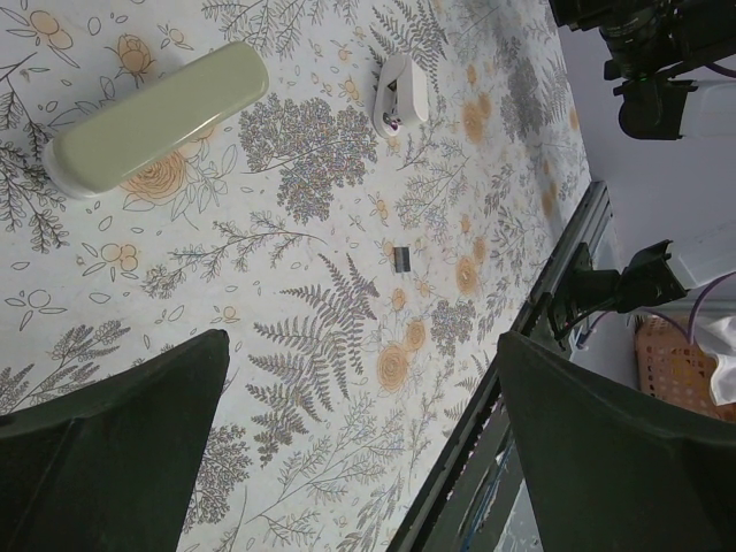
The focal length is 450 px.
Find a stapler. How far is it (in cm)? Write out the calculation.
Location: (403, 100)
Edge pixels: (376, 96), (427, 96)
Size in pixels = 427 - 376 = 51 px
True size ~ 4.2 cm
Depth = focal length * true size / size in pixels = 450 * 4.2 / 51 = 37.1 cm
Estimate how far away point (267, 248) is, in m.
0.288
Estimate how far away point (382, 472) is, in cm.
36.1
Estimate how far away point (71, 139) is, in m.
0.176
